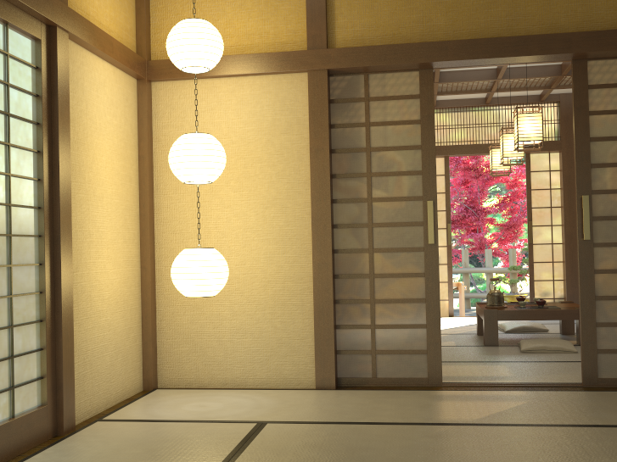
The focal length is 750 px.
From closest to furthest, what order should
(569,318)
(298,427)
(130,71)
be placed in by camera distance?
(298,427)
(130,71)
(569,318)

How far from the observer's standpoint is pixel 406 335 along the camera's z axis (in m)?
5.31

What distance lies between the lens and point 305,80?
17.5 feet

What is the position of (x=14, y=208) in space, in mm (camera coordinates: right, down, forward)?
(-1471, -114, 3740)

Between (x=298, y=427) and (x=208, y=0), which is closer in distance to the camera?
(x=298, y=427)

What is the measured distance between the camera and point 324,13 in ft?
17.3

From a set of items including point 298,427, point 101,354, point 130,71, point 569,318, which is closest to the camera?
point 298,427

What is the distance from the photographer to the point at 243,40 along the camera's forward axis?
540 cm

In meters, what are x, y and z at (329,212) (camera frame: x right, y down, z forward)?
(0.15, -0.13, 5.23)

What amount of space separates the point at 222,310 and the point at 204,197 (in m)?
0.82

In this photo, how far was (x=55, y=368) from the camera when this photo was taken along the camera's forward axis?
405 cm

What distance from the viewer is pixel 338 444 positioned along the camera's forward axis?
3.70 metres

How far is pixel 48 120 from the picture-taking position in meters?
4.06

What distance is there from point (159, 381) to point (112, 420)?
109 centimetres

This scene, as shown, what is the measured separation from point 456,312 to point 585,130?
747 centimetres

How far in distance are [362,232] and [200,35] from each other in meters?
1.78

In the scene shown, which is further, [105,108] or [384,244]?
[384,244]

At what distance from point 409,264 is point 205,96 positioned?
1.90 m

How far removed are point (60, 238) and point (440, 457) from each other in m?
2.28

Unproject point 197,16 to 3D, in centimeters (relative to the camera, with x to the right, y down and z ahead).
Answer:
(-81, -156, 545)

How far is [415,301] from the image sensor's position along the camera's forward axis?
5.30 m

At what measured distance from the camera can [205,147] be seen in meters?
4.58

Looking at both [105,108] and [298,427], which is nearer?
[298,427]
